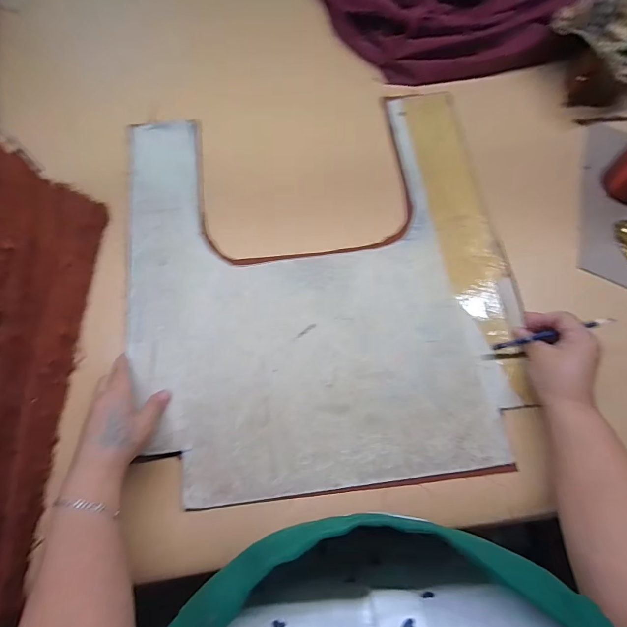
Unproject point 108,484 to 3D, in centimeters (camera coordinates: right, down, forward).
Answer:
(-17.7, 14.8, 29.2)

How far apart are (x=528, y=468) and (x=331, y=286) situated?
287mm

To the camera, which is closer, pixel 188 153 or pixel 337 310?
pixel 337 310

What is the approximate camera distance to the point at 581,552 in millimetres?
292

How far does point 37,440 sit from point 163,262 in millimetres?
239

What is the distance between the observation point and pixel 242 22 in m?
0.582

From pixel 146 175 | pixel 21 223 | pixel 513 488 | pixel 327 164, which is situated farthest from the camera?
pixel 327 164

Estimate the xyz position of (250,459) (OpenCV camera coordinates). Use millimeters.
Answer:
(-68, 156, 369)

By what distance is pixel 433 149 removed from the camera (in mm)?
545

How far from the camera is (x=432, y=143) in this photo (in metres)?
0.548

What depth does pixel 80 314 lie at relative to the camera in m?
0.426

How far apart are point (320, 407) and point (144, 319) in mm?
229

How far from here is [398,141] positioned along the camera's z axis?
1.799 feet

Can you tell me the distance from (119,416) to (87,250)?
23.9 cm

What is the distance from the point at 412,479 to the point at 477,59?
1.984 feet

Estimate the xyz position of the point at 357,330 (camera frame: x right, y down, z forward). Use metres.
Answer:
(0.050, 0.023, 0.429)

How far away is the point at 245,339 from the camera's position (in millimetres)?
420

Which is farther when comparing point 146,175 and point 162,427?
point 146,175

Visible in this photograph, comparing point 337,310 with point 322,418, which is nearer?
point 322,418

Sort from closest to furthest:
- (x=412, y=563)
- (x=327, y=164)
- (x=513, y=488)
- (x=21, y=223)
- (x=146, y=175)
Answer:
(x=412, y=563) → (x=513, y=488) → (x=21, y=223) → (x=146, y=175) → (x=327, y=164)

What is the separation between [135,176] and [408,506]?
526 millimetres

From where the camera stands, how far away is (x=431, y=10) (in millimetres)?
553

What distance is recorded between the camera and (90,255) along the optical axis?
456 mm
